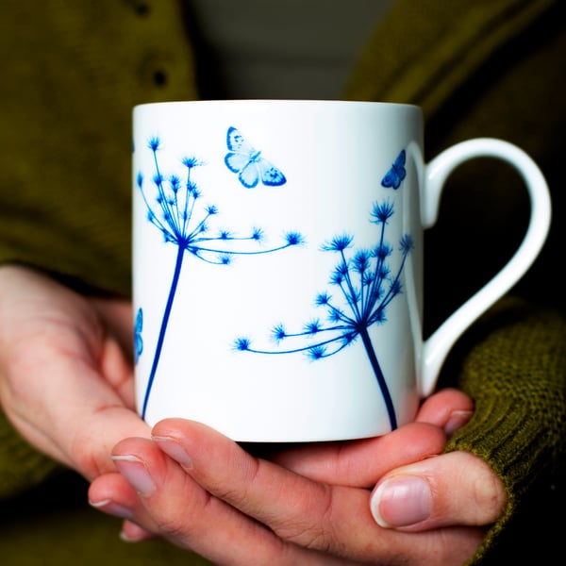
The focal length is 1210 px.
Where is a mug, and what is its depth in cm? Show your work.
Position in the image: (294, 264)
Opposite edges: (136, 332), (535, 165)
Size in pixels = √((535 − 136)² + (332 − 165)²) = 433 px
Real size ≈ 11.9 cm
Depth = focal length × real size / size in pixels = 1210 × 11.9 / 433 = 33.3 cm
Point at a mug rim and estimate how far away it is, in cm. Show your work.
Position in the image: (277, 101)
Opposite edges: (136, 104), (419, 107)
Size in pixels = √((419 − 136)² + (107 − 104)²) = 283 px
Real size ≈ 7.5 cm
Depth = focal length × real size / size in pixels = 1210 × 7.5 / 283 = 32.1 cm
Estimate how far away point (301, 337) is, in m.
0.330
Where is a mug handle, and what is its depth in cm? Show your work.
Position in the image: (513, 264)
Opposite edges: (428, 394), (506, 141)
Size in pixels = √((506 − 428)² + (394 − 141)²) = 265 px
Real size ≈ 7.9 cm
Depth = focal length × real size / size in pixels = 1210 × 7.9 / 265 = 36.1 cm
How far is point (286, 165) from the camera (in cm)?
32.2
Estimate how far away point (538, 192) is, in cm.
36.3
